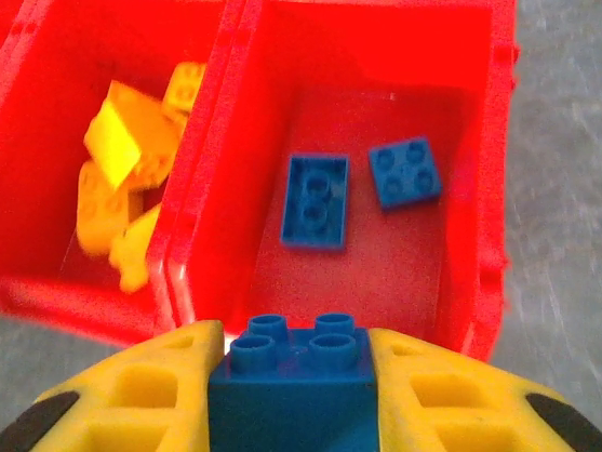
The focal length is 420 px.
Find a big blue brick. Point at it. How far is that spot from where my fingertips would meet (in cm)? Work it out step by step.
Where the fingertips would meet: pixel (302, 347), depth ≈ 9.3 cm
Big blue brick: pixel (290, 389), depth ≈ 7.3 cm
Forward = object depth - fingertip depth = 7.3 - 9.3 = -2.0 cm
Right of the fingertips ≈ -0.2 cm
Down from the fingertips ≈ 0.0 cm
Straight-line distance = √(forward² + right² + down²) = √((-2.0)² + (-0.2)² + 0.0²) = 2.0 cm
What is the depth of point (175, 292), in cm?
16.9
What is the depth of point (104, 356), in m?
0.236
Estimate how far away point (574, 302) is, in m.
0.203
